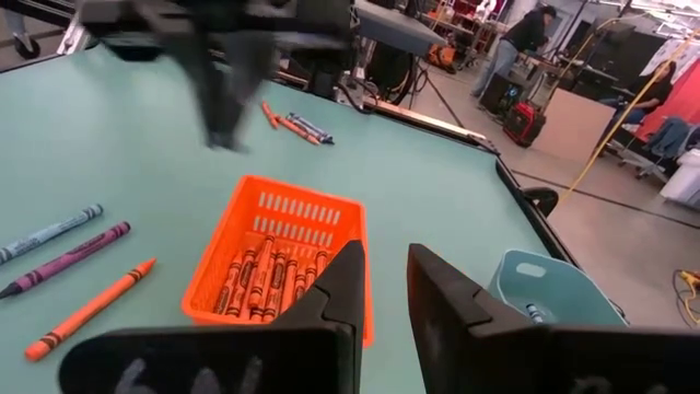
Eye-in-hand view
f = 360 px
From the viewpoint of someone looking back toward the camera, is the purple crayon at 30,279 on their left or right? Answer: right
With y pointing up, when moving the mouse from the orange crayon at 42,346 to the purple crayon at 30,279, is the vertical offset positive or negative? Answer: positive
